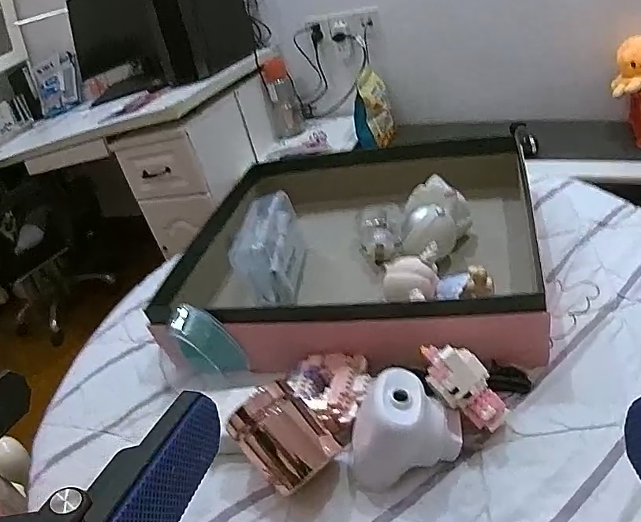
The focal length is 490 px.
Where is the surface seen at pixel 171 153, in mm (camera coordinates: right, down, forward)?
(-403, -278, 1231)

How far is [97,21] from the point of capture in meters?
1.518

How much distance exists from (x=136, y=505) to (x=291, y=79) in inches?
60.59

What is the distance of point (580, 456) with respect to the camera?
213 millimetres

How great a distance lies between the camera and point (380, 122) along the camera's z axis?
4.497 ft

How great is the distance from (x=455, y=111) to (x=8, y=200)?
64.56 inches

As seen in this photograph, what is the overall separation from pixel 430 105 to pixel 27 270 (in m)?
1.607

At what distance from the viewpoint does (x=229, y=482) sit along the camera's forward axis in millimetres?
270

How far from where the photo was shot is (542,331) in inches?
10.10

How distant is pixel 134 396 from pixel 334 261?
0.667 feet

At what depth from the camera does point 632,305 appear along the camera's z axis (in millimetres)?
281

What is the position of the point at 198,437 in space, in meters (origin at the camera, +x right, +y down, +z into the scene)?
(-0.029, 0.040, 0.104)

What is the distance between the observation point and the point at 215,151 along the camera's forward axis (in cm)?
129.0

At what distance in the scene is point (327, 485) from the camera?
252mm

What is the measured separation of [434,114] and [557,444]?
1.352 m

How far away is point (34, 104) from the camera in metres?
2.107

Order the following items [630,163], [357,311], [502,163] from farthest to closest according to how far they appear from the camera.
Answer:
[630,163] > [502,163] > [357,311]

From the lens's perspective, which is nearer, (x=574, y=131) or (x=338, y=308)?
(x=338, y=308)

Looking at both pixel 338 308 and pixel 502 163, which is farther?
pixel 502 163

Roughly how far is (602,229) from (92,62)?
185.9 centimetres

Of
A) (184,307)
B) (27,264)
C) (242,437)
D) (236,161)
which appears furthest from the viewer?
(27,264)

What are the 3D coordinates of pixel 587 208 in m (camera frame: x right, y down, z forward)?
(0.234, -0.048, 0.383)

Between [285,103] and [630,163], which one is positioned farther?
[285,103]
